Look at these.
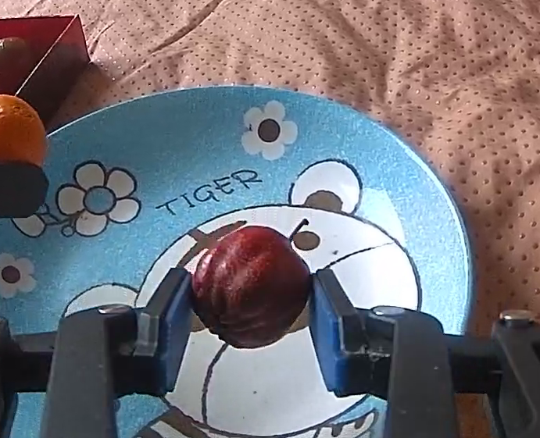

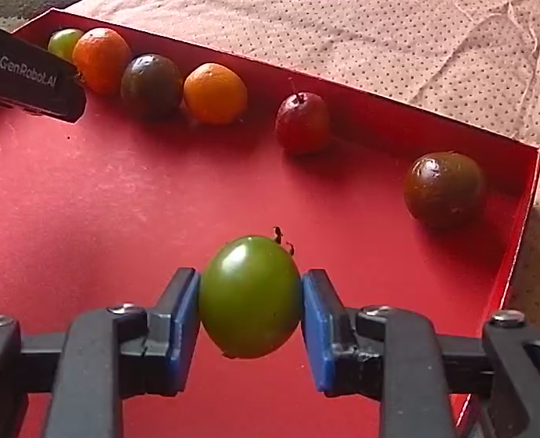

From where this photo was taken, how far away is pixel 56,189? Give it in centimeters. 29.6 cm
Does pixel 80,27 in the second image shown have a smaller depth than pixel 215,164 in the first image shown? Nope
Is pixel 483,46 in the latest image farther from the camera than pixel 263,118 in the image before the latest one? Yep
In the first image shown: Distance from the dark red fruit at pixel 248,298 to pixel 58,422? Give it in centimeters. 7.2 cm
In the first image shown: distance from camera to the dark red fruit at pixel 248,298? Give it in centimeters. 13.3 cm
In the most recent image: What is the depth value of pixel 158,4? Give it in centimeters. 42.8 cm
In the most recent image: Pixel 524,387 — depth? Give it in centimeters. 7.2 cm
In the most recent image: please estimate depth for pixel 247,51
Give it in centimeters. 37.8 cm
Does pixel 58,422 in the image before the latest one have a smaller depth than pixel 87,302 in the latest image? Yep
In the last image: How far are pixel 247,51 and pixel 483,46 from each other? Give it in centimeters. 16.3 cm
